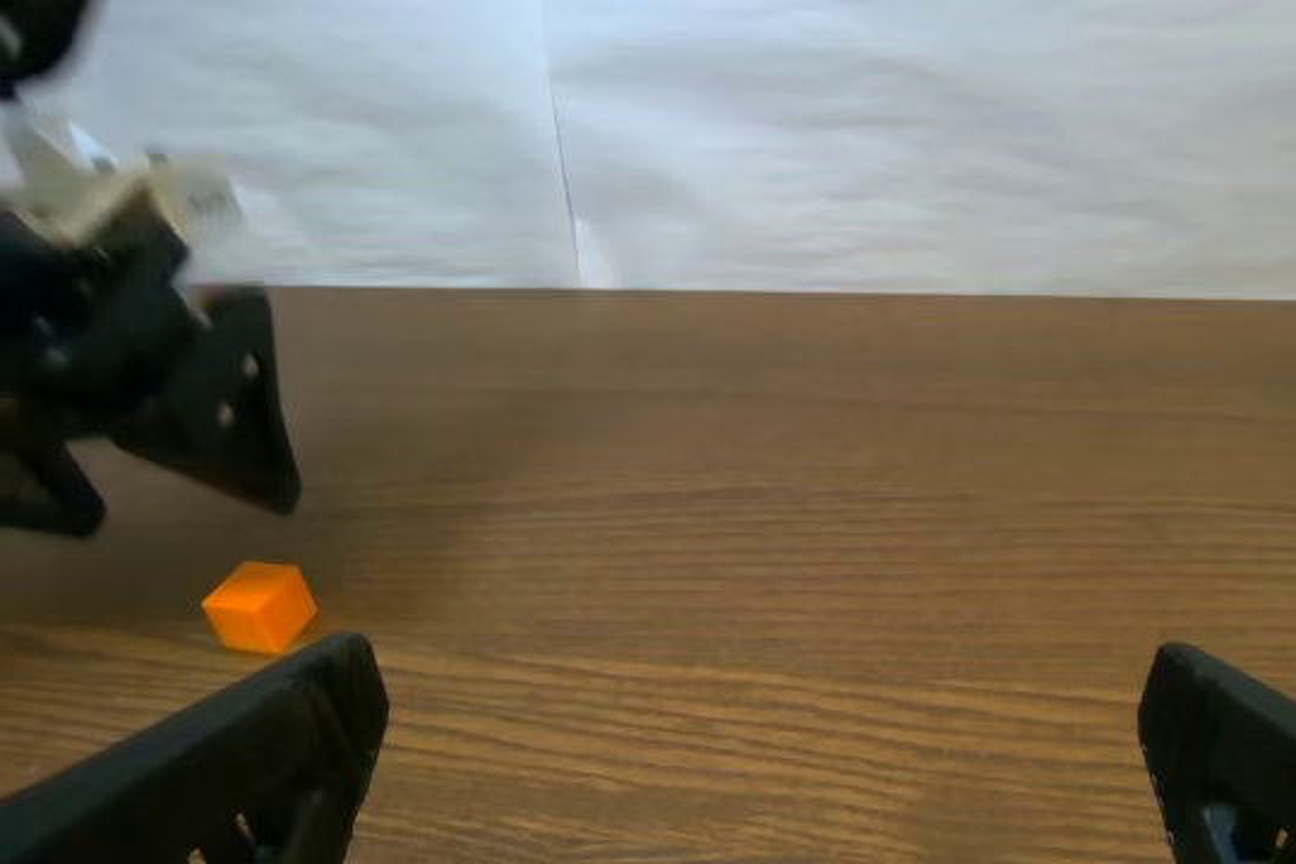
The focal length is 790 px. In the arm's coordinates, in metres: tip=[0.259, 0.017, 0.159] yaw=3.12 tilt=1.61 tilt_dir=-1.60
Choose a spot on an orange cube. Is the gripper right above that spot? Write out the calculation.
Orange cube: at (260, 608)
Spot straight below the gripper: below the image
Error right in the image ≈ -0.218 m
Error up in the image ≈ 0.150 m
Image right, in the arm's axes = (cos(yaw), sin(yaw)) = (cos(3.12), sin(3.12)) = (-1.000, 0.022)
Image up, in the arm's axes = (-sin(yaw), cos(yaw)) = (-0.022, -1.000)
Move = error right · image right + error up · image up = -0.218 · (-1.000, 0.022) + 0.150 · (-0.022, -1.000) = (0.215, -0.155) m
Goal = tip + move = (0.259, 0.017) + (0.215, -0.155) = (0.474, -0.138) m
Length of the move = √(0.215² + (-0.155)²) = 0.265 m
Lined up (within 0.02 m)? 0.265 ≥ 0.02, so no
